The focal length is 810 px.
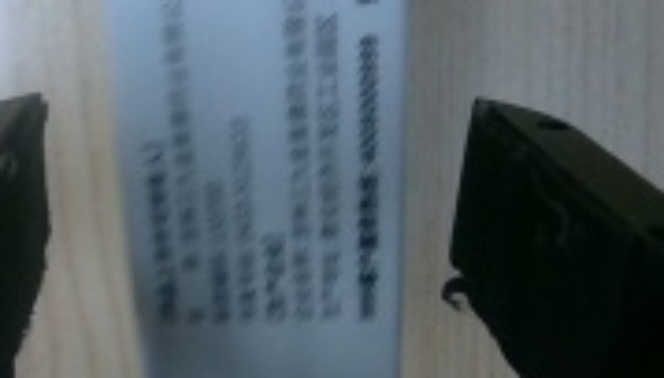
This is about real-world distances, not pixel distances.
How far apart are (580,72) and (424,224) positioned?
0.047 m

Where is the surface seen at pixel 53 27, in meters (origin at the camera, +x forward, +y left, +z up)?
(0.161, 0.058, 0.034)

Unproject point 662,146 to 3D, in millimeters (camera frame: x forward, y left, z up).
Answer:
(191, -70, 10)

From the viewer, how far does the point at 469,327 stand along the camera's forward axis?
206 mm

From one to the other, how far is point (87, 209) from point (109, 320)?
0.030 m

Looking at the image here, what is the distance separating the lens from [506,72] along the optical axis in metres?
0.179

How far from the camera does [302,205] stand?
0.268 feet

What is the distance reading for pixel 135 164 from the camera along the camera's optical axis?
78 mm

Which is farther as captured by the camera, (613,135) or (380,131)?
(613,135)

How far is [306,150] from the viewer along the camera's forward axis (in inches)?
3.12

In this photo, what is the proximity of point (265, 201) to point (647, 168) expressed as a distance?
13.5cm

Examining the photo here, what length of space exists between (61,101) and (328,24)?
11.0 cm

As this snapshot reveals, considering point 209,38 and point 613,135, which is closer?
point 209,38

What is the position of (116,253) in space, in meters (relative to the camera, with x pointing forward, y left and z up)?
(0.185, 0.050, -0.015)

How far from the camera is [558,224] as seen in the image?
8.7 cm

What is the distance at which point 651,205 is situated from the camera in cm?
8.1

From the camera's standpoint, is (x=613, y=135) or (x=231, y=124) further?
(x=613, y=135)

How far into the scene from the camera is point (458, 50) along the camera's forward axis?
176mm

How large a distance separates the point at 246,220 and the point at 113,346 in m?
0.127

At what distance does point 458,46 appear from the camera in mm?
175
